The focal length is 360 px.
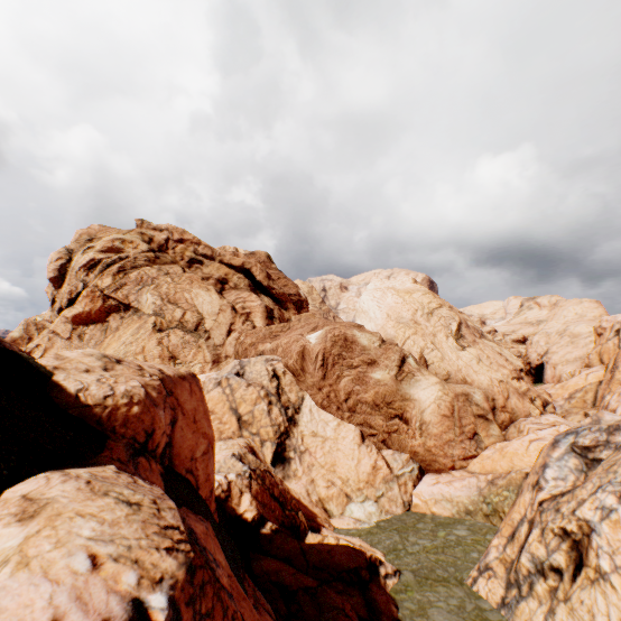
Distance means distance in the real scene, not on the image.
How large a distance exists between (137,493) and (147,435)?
3.60 metres

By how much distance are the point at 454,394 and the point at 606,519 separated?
1892 centimetres

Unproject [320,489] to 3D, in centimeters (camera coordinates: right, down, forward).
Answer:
(69, 1247, 2438)

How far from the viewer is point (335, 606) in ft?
39.7

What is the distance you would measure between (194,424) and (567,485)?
14.5 meters

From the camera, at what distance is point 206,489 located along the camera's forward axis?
34.8ft

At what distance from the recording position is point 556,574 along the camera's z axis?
442 inches

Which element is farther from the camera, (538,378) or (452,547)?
(538,378)

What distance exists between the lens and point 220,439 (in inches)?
1074

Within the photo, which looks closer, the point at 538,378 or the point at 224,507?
the point at 224,507

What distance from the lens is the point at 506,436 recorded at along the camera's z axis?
2913cm

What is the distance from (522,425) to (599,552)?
64.3 ft

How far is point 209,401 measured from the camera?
28.6 metres

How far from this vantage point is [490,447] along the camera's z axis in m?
27.3

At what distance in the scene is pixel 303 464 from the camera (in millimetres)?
25990

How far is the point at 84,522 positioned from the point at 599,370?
6083cm

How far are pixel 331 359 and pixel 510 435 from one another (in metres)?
16.1

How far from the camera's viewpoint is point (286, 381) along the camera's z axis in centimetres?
3031

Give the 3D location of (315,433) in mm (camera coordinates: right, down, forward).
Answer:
(440, 9826, 28081)

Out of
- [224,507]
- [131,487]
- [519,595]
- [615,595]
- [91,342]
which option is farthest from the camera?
[91,342]

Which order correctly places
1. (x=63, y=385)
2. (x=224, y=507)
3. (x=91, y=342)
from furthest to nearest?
(x=91, y=342)
(x=224, y=507)
(x=63, y=385)

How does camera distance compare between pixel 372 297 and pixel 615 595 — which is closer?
pixel 615 595

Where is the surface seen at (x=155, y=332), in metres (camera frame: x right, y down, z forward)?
(-15.22, 2.29, 35.96)
